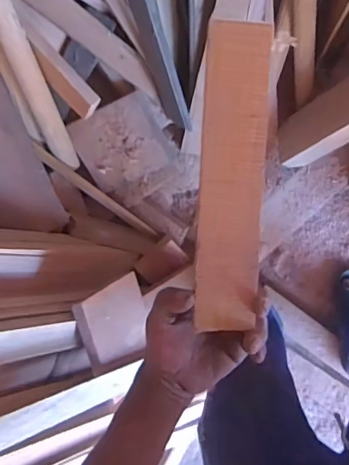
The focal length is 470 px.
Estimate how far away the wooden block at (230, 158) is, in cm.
43.5
